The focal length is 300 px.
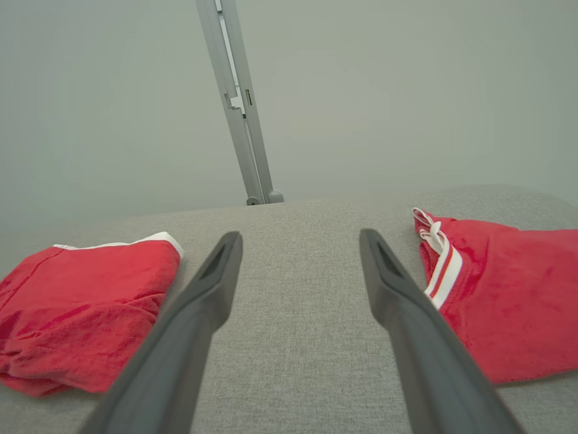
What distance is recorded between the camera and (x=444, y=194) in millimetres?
421

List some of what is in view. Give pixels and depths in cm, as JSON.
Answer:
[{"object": "garment", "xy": [62, 308], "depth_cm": 23.7}]

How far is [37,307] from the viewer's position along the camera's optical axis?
0.237m

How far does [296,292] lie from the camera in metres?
0.288

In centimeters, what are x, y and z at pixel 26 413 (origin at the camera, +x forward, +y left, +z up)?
(22.6, 20.8, -15.6)

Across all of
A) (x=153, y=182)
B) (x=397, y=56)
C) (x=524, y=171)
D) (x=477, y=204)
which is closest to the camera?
(x=477, y=204)

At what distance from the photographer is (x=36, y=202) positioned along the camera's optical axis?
0.889 m

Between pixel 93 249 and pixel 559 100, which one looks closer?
pixel 93 249

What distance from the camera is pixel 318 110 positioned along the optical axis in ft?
2.222

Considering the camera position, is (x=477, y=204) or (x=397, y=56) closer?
(x=477, y=204)

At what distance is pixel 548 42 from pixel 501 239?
0.568m

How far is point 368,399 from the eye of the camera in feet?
0.647

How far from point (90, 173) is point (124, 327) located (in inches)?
29.12

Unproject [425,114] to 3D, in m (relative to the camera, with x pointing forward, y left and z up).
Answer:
(0.653, -0.301, 0.226)

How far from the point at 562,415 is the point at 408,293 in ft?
0.614

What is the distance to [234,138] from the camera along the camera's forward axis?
726 mm

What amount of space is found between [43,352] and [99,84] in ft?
2.258

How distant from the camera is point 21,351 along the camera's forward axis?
210 mm
